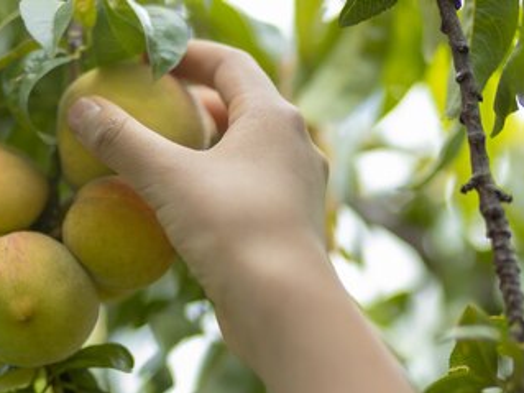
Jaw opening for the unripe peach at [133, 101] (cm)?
6.0 cm
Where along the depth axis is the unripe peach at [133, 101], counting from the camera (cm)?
89.0 cm
